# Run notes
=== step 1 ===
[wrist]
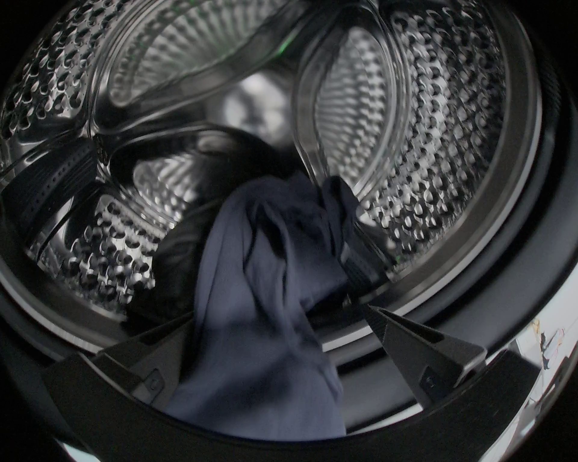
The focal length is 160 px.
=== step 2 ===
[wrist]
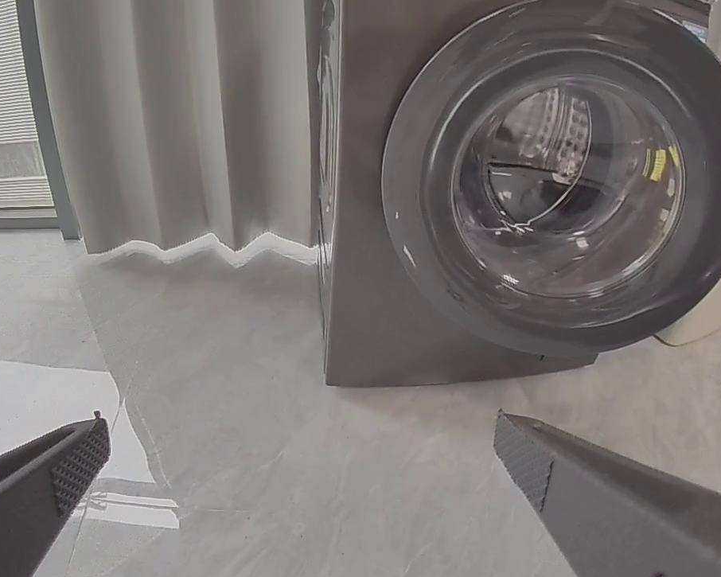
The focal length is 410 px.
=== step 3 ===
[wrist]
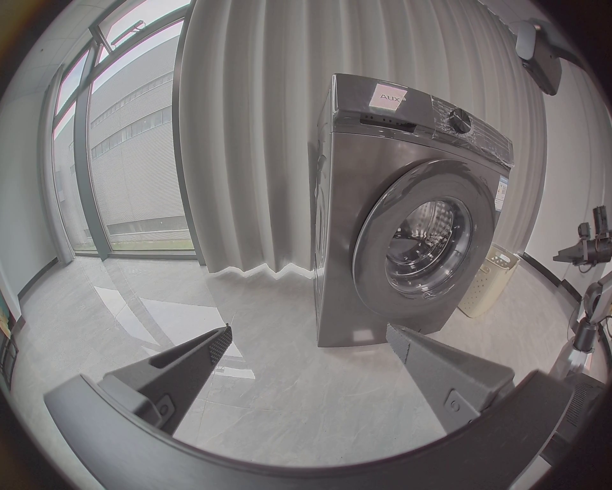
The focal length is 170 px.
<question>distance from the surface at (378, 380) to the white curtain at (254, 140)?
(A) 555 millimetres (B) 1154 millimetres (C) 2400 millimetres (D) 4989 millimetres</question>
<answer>(B)</answer>
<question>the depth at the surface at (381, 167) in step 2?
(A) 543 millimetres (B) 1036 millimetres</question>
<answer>(A)</answer>
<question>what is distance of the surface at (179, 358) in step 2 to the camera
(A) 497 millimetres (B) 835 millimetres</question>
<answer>(B)</answer>
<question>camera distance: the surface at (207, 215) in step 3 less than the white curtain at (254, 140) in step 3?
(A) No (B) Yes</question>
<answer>(A)</answer>
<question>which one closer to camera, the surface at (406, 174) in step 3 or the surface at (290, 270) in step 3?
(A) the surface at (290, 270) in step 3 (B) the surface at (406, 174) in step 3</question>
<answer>(B)</answer>
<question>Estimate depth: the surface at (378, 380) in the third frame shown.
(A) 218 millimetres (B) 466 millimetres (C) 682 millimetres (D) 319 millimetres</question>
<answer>(B)</answer>
